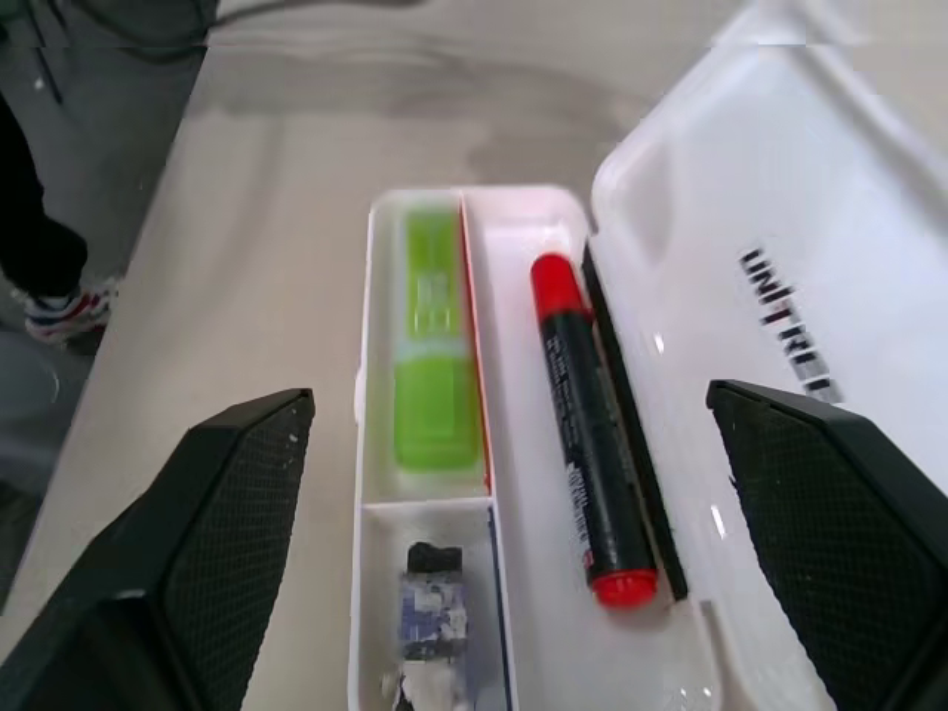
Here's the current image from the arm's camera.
(1) Please work out how wide the green highlighter is.
Solution: Approximately 25 mm
(2) Please work out how wide the red marker is.
Solution: Approximately 17 mm
(3) How far would I have to move to get from the green highlighter at column 436, row 376 to the red marker at column 616, row 554 in a straight line?
Solution: Approximately 74 mm
(4) between the green highlighter and the small taped scrap at column 433, row 636 which is further from camera
Solution: The green highlighter
(5) At what distance from the camera does the red marker appear?
Solution: Approximately 154 mm
